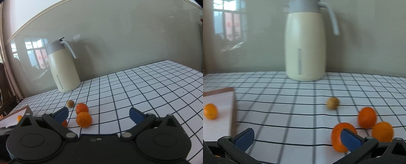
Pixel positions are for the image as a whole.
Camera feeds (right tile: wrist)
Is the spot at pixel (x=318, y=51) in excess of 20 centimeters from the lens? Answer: yes
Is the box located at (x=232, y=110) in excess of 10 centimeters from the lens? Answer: yes
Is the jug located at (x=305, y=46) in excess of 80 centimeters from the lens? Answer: no
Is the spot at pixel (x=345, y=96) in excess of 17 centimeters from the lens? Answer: yes
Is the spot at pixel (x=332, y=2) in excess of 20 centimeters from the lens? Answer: yes
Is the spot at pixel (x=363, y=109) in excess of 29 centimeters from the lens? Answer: no
